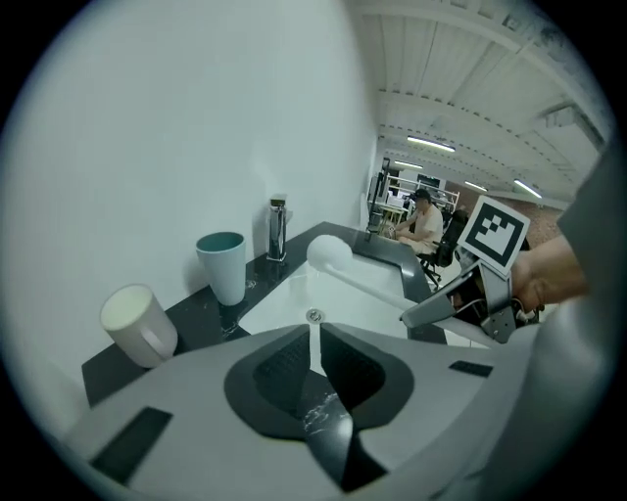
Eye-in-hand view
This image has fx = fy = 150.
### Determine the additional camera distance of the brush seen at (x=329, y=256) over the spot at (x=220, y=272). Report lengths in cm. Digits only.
9.6

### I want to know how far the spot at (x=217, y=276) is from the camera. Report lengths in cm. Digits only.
25.9

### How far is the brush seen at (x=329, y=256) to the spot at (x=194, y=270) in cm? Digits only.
33.7

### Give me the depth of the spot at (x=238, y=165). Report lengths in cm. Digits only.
32.5

